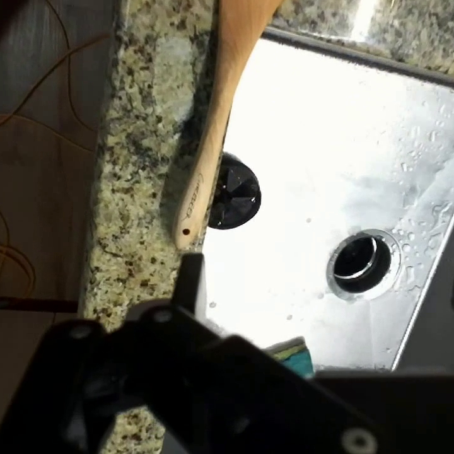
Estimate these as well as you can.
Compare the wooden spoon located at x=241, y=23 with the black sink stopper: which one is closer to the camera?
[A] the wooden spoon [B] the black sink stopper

A

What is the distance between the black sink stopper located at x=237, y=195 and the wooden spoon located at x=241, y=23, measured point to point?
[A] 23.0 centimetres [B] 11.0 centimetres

A

